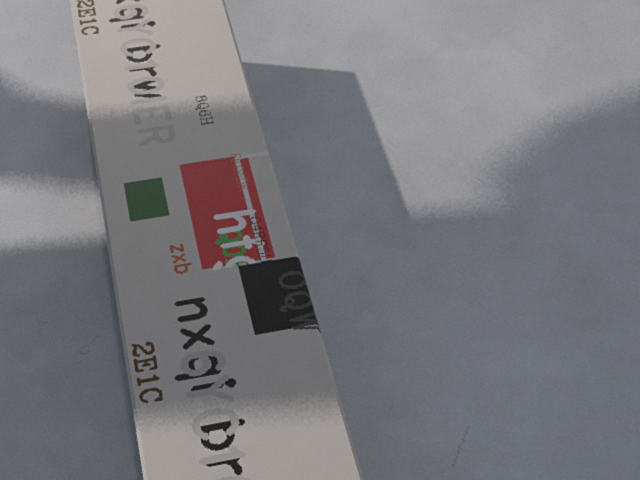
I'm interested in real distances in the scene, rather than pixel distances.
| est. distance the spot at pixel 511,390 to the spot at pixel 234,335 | 8.0 cm |
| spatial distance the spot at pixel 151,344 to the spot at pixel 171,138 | 6.8 cm |
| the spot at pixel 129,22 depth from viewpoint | 35.4 cm |
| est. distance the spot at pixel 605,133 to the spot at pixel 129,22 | 15.2 cm |
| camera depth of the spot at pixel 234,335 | 27.9 cm |
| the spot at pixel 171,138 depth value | 32.2 cm |
